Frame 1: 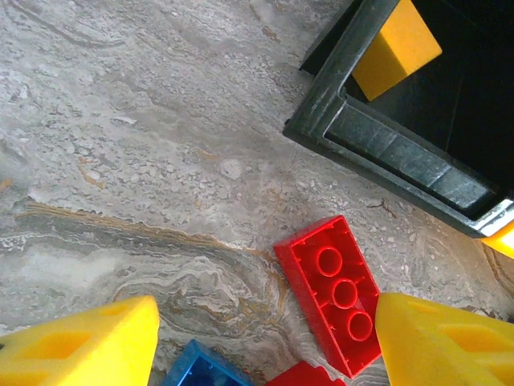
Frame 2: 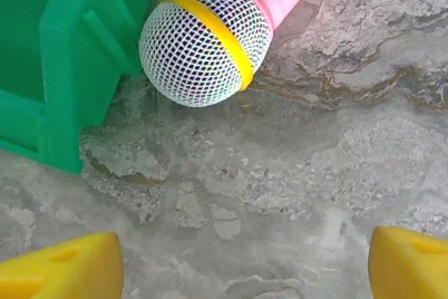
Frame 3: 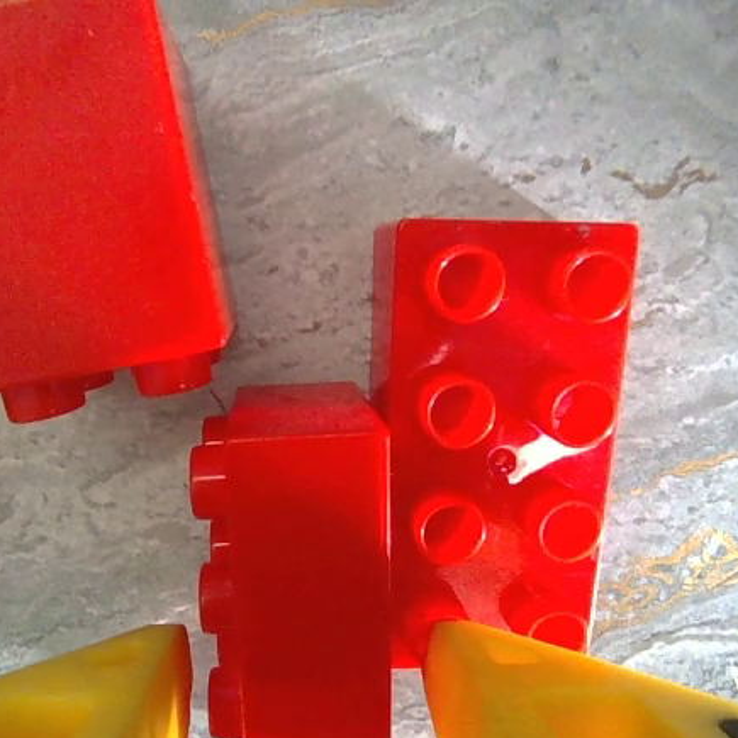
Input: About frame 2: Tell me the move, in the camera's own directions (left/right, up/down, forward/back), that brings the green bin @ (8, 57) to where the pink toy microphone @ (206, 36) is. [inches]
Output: Right by 4.1in, then up by 0.2in, then back by 2.1in.
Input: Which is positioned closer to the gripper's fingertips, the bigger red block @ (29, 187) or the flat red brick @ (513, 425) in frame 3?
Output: The flat red brick.
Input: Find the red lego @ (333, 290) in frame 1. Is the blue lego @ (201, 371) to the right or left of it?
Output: Left.
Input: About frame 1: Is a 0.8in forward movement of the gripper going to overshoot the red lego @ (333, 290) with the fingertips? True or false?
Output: False.
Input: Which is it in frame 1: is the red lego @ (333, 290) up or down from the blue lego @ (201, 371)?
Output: Up.
